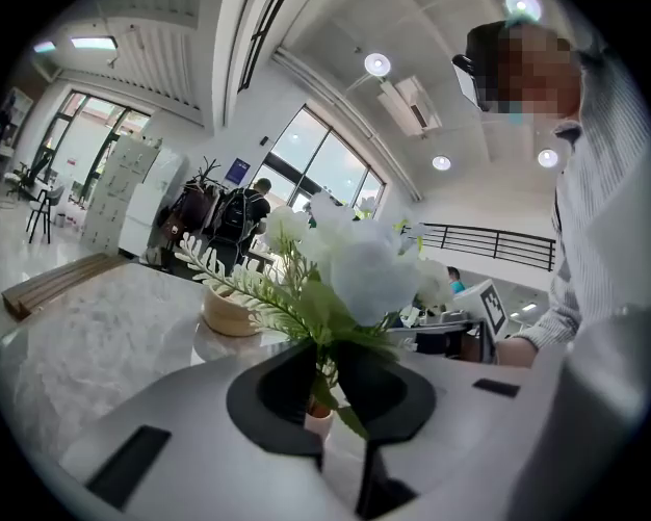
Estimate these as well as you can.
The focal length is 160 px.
Operator: Checking: how far is the spot at (x=384, y=150) from my camera right now? Answer in m. Round it. Just the number.
Robot: 3.9
Operator: At what distance from the camera does the spot at (x=327, y=133) appear? Answer in m. Round it. Just the number.
Robot: 3.5
Operator: What is the distance between the camera and the spot at (x=322, y=189)? Answer in m. Round it. Just the number.
Robot: 3.7
